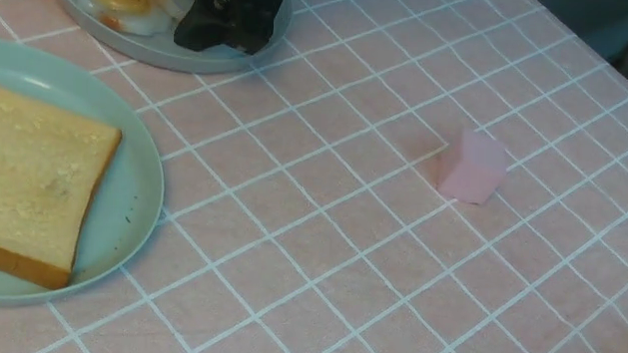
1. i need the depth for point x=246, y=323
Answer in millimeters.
I'd say 529 mm.
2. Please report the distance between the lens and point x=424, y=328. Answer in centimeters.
That's 59.7 cm.
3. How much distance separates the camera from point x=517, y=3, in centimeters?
About 99.8 cm.
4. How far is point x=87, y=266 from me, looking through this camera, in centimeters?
The depth is 49.9 cm.
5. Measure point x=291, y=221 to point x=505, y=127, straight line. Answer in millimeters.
That's roughly 288 mm.
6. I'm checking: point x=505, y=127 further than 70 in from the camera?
No.
